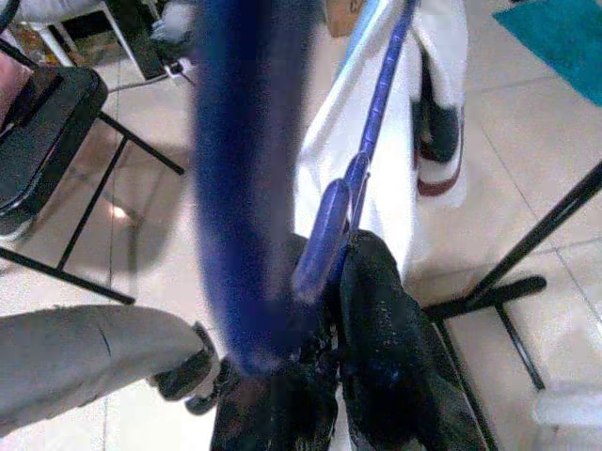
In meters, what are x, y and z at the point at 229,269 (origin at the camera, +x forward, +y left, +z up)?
(0.077, 0.014, -0.010)

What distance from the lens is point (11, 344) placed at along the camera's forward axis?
0.998 feet

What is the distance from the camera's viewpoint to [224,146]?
0.250 feet

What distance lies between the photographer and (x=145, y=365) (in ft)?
1.418

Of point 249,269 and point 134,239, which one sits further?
point 134,239

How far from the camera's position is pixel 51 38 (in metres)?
1.229

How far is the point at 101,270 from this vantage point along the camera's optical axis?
3.147 feet

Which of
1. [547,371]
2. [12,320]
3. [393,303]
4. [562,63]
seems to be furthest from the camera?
[562,63]

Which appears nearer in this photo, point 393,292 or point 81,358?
point 393,292

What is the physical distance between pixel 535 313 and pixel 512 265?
0.964 feet

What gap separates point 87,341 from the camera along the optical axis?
364mm

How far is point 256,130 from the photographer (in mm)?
78

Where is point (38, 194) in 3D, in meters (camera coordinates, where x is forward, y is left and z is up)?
(0.685, 0.481, 0.046)

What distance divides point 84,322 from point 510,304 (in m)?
0.813

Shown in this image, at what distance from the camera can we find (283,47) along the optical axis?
0.077m

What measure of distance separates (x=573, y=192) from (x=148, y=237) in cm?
90.8

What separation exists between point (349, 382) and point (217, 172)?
0.154 ft

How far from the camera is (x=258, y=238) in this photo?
0.260ft

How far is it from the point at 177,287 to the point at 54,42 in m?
0.969

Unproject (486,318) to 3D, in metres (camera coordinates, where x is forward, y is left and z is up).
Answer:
(0.801, -0.399, -0.214)

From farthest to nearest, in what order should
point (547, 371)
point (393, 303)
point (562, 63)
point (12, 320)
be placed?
1. point (562, 63)
2. point (547, 371)
3. point (12, 320)
4. point (393, 303)

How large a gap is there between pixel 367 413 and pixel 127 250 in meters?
1.026

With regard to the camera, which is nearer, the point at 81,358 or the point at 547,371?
the point at 81,358
